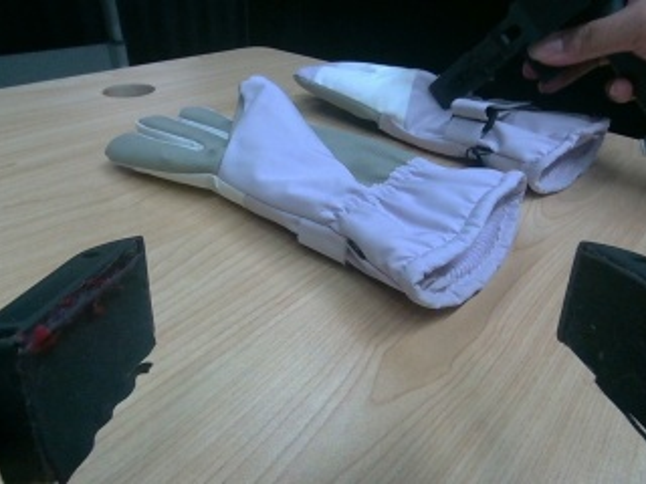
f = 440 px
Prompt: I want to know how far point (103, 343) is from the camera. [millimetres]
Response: 74 mm

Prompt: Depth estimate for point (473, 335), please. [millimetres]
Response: 181 mm

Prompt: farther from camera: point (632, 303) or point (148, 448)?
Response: point (148, 448)

